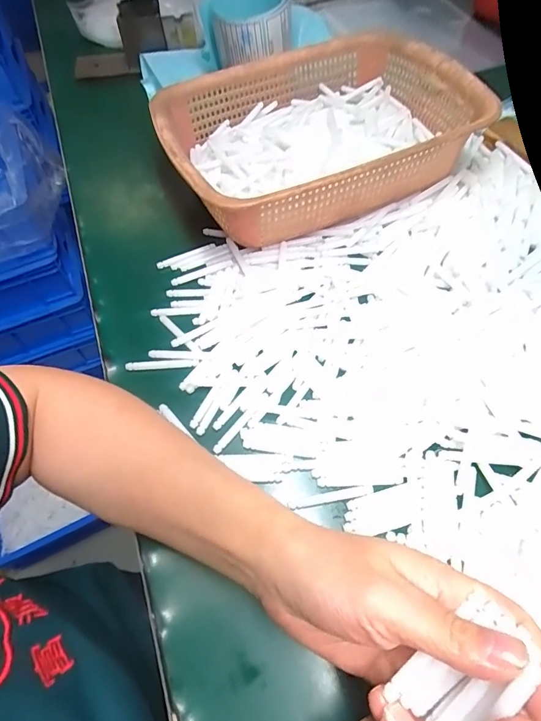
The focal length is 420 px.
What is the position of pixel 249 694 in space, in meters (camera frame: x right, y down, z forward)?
(-0.012, 0.189, 0.236)

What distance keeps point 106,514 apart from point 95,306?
0.19 meters

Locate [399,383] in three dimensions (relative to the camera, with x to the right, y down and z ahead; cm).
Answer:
(9.8, 1.8, 31.9)

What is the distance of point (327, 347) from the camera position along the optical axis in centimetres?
34.2

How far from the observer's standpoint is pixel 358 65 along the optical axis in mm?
471

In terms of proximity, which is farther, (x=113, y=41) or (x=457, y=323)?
(x=113, y=41)

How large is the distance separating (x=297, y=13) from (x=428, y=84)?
0.21 meters

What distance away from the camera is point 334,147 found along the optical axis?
1.286 feet

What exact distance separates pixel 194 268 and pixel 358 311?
0.512 feet

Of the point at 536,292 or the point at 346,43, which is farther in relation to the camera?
the point at 346,43

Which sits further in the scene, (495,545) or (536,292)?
(536,292)

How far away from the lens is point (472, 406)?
30.6 centimetres

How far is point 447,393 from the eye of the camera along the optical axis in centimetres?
31.2

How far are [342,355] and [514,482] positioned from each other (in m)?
0.15

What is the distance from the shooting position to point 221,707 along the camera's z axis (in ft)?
0.77

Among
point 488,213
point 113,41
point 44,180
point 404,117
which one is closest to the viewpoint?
point 488,213

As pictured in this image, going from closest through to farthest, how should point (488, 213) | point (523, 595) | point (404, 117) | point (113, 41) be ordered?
1. point (523, 595)
2. point (488, 213)
3. point (404, 117)
4. point (113, 41)

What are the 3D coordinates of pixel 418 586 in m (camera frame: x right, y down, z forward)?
(0.063, 0.097, 0.178)

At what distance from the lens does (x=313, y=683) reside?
0.24 metres

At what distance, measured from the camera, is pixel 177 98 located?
42.2cm

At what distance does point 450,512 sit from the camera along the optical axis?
277 millimetres

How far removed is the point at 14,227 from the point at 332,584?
0.69m

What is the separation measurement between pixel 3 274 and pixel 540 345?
0.76m
